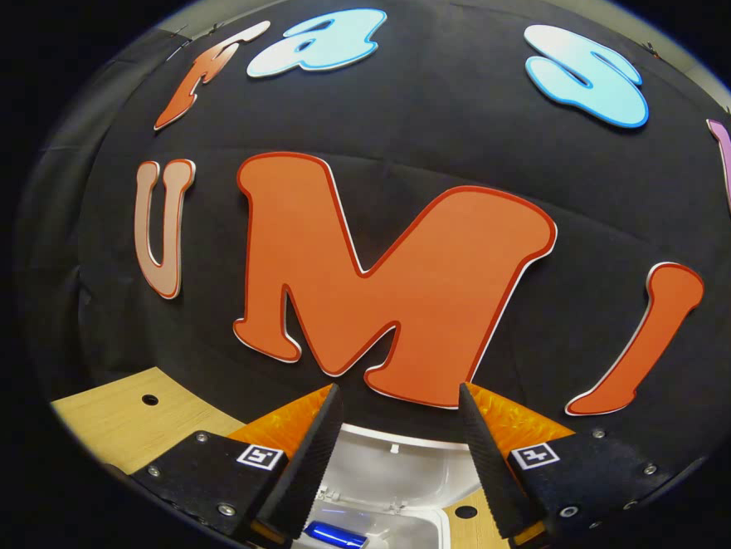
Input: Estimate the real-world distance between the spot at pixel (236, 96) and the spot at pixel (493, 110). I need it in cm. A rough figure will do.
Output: 36 cm.
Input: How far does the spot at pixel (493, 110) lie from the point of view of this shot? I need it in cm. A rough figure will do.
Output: 19 cm.
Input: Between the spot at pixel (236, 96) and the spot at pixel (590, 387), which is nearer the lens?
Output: The spot at pixel (590, 387).
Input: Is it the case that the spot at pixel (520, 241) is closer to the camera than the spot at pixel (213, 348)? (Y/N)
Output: Y.
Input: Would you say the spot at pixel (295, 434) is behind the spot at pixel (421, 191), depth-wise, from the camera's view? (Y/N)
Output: N.
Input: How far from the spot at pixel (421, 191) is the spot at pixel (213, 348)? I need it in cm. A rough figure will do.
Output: 44 cm.
